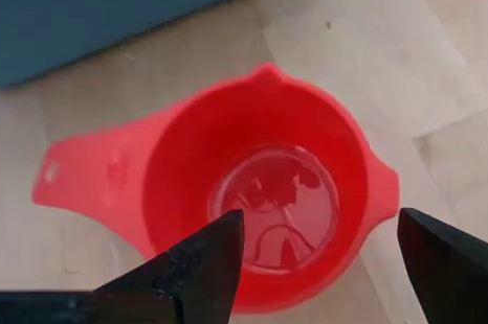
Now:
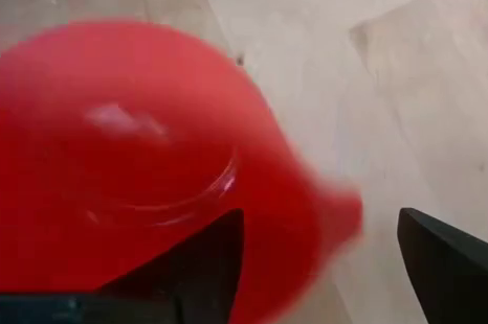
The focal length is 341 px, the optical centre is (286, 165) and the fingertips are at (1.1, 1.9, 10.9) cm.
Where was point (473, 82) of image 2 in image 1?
out of view
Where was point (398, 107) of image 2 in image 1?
[458, 209]
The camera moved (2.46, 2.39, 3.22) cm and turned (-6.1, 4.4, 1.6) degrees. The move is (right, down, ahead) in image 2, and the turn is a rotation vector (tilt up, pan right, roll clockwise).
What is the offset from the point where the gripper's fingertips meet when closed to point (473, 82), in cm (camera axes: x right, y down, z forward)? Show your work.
Match in image 1: out of view, so can't triangulate
Depth by eye ≈ 13.3 cm
Right of the camera = (x − centre x) × depth ÷ focal length = (473 − 286) × 13.3 ÷ 341 = 7.3 cm
Down from the camera = (y − centre y) × depth ÷ focal length = (82 − 165) × 13.3 ÷ 341 = -3.2 cm
From the fingertips = (right, down, depth) − fingertips = (7.3, -3.2, 13.3) − (1.1, 1.9, 10.9) = (6.2, -5.1, 2.4) cm
Between the fingers? no
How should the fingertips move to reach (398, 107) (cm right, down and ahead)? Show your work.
Match in image 1: (458, 209)
Lens distortion: small
Without the rotation = (458, 209) rotated by (6.1, -4.4, -1.6) degrees = (426, 167)
Disparity in y = 167 − 107 = 60 px
Pixels from centre = 167 − 165 = 2 px
Depth = (focal length × move down − pixels from centre × move ahead) ÷ disparity = (341 × 2.39 − 2 × 3.22) ÷ 60 = (814.99 − 6.44) ÷ 60 = 808.55 ÷ 60 = 13.5 cm
Right of the camera = (x − centre x) × depth ÷ focal length = (398 − 286) × 13.5 ÷ 341 = 4.4 cm
Down from the camera = (y − centre y) × depth ÷ focal length = (107 − 165) × 13.5 ÷ 341 = -2.3 cm
From the fingertips = (right, down, depth) − fingertips = (4.4, -2.3, 13.5) − (1.1, 1.9, 10.9) = (3.3, -4.2, 2.6) cm
Between the fingers? no
